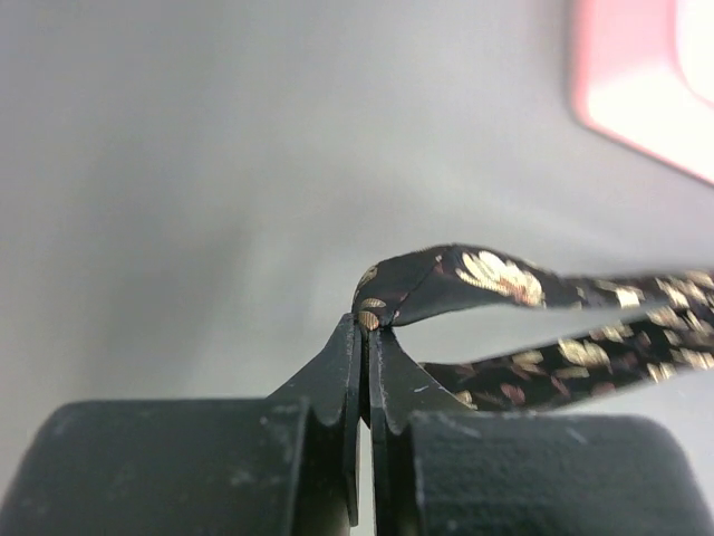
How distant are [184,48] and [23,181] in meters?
0.09

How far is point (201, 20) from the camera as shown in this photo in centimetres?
19.4

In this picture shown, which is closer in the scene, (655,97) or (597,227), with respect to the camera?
(655,97)

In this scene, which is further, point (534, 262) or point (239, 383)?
point (534, 262)

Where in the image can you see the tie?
(490, 274)

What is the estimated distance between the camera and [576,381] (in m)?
0.28

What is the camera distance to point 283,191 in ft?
0.69

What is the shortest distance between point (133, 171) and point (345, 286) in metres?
0.11

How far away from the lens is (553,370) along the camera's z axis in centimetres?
28.0

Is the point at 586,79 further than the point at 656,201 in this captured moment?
No

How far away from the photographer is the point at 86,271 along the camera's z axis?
170 mm

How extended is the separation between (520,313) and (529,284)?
0.066 ft

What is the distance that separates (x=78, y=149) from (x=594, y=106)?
319 mm

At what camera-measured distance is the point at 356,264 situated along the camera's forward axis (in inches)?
8.93

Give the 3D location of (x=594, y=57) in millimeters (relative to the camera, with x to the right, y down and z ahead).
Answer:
(166, -151, 308)

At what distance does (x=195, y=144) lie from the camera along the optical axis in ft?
0.63

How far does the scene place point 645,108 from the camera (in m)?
0.29

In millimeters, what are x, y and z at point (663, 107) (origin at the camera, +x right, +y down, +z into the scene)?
(196, -105, 281)
